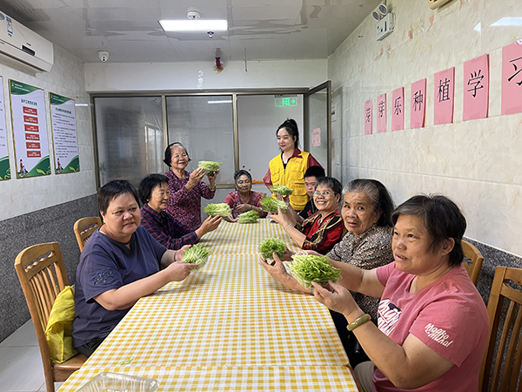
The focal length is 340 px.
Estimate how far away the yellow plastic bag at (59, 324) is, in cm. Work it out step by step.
Endpoints: (60, 291), (63, 362)
Physical span ≈ 34.7 cm
Span in pixels = √((63 − 60)² + (362 − 291)²) = 71 px
Distance = focal length × physical span ÷ span in pixels = 340 × 34.7 ÷ 71 = 166.2 cm
